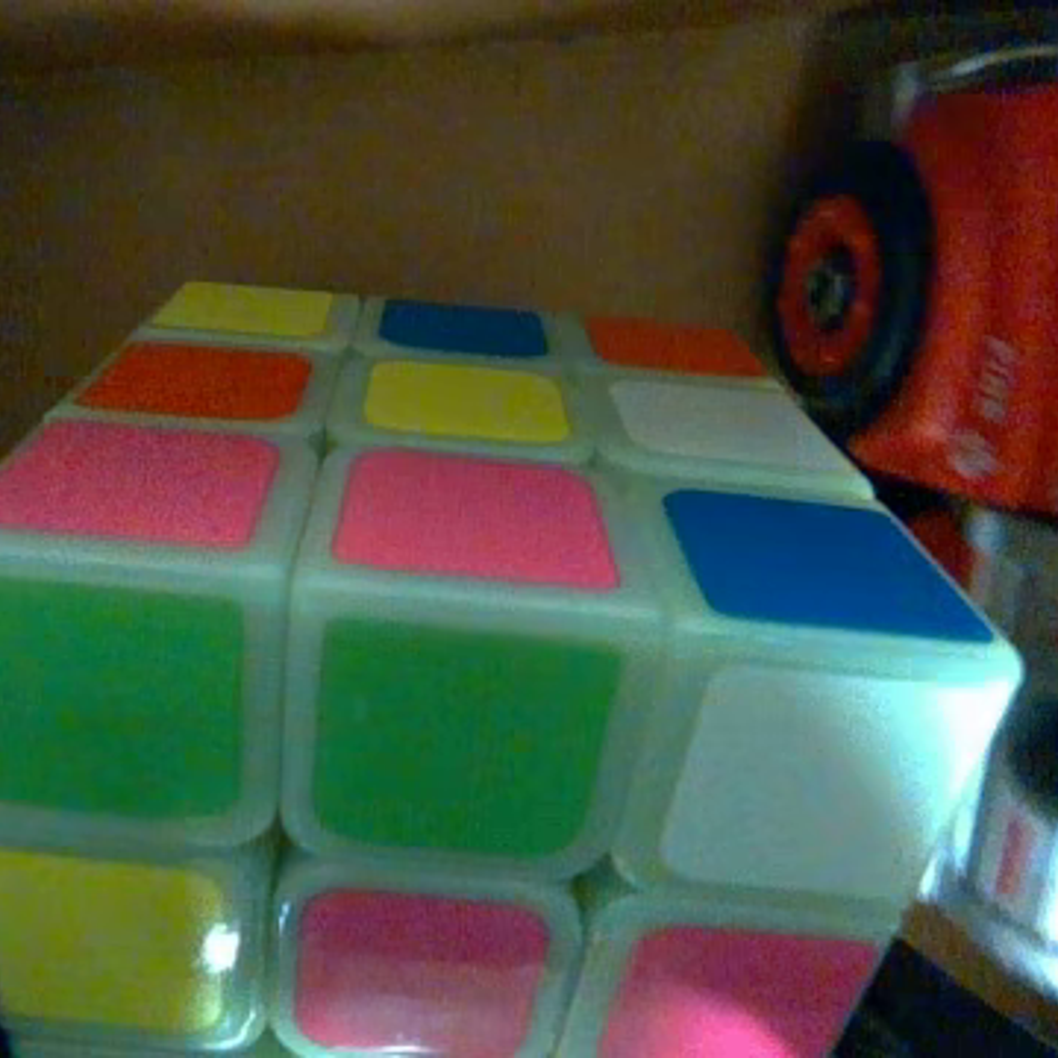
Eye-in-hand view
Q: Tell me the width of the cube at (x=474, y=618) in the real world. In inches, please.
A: Roughly 0.7 in.
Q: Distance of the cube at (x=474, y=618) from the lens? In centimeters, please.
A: 4.7 cm.
